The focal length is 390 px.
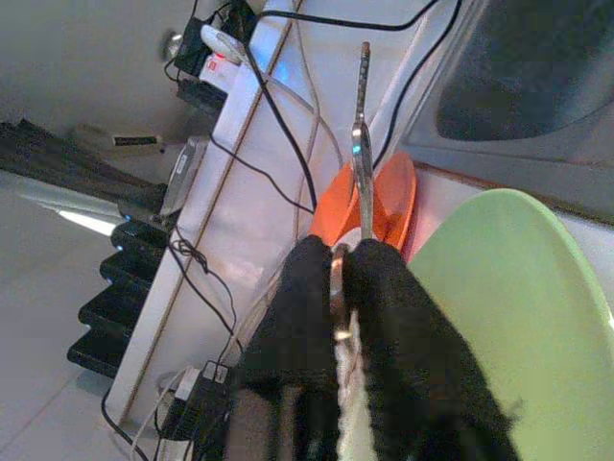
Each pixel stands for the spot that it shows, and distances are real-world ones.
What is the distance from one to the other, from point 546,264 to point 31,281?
1065mm

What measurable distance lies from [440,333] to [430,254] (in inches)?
7.54

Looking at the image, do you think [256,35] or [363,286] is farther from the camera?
[256,35]

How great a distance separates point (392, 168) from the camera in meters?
0.42

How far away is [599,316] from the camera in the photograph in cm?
11.7

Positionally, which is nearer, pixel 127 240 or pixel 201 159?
pixel 201 159

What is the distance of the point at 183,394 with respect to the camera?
0.58 m

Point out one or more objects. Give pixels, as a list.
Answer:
- spoon [362, 145]

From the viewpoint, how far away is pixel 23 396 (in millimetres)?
659

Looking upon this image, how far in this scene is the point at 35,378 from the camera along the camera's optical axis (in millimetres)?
696

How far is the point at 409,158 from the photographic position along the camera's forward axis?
397 millimetres

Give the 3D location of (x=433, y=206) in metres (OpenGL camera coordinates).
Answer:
(0.099, 0.021, -0.312)

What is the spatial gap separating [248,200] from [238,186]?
25mm

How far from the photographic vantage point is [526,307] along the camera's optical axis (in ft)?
0.49

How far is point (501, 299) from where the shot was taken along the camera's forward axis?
0.546 feet

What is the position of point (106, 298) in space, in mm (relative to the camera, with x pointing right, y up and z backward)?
(-370, -119, -700)

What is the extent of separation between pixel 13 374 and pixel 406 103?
31.46 inches

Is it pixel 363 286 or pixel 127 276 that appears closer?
pixel 363 286
